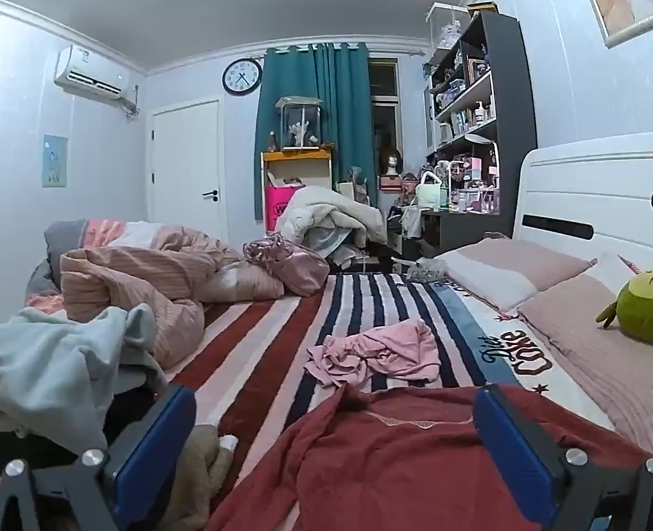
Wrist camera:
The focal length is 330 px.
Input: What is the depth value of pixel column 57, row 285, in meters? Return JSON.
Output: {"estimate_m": 0.800}
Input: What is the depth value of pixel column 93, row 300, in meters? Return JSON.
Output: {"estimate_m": 0.489}
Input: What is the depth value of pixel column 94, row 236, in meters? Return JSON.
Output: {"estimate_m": 0.922}
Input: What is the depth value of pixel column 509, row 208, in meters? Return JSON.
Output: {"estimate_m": 1.503}
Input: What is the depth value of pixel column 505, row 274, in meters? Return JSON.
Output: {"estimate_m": 1.008}
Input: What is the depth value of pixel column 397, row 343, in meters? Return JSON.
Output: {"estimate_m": 0.660}
